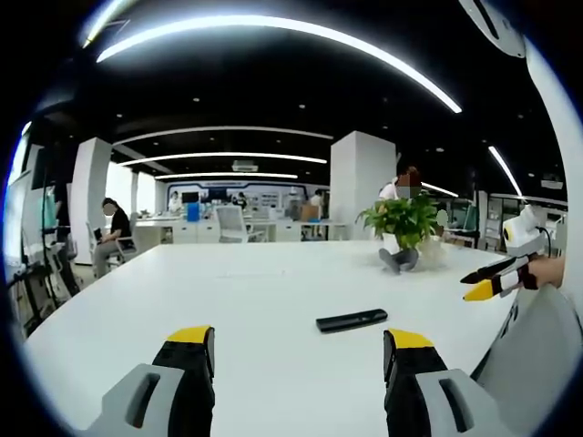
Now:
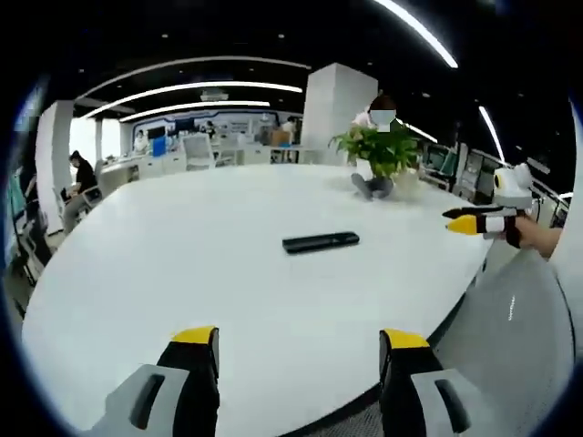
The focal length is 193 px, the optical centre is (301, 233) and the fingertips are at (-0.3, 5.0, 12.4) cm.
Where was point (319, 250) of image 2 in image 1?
[350, 329]
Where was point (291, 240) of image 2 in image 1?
[324, 320]
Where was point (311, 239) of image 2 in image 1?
[342, 318]
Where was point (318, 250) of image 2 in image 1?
[349, 329]
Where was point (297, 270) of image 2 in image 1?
[328, 350]
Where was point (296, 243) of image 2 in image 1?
[329, 322]
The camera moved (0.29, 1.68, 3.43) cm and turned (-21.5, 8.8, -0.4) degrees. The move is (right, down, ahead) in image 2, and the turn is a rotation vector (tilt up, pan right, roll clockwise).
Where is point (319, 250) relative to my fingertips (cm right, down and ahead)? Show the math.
In image 1: (350, 329)
Lens distortion: too large to triangulate
Depth by eye ≈ 34.5 cm
Right of the camera = (x − centre x) × depth / focal length = (319 − 301) × 34.5 / 193 = 3.2 cm
Down from the camera = (y − centre y) × depth / focal length = (250 − 233) × 34.5 / 193 = 3.0 cm
From the fingertips = (right, down, depth) − fingertips = (3.2, 3.0, 34.5) − (-0.3, 5.0, 12.4) = (3.5, -2.0, 22.1) cm
Between the fingers? no
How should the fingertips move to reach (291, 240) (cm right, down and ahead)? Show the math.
In image 1: (324, 320)
Lens distortion: small
Without the rotation = (324, 320) rotated by (21.5, -8.8, 0.4) degrees = (293, 242)
Disparity in x = 293 − 291 = 2 px, too small to triangulate
Depth by eye ≈ 34.5 cm
Right of the camera ≈ -1.6 cm
Down from the camera ≈ 1.3 cm
From the fingertips = (right, down, depth) − fingertips = (-1.6, 1.3, 34.5) − (-0.3, 5.0, 12.4) = (-1.3, -3.7, 22.1) cm
Between the fingers? no
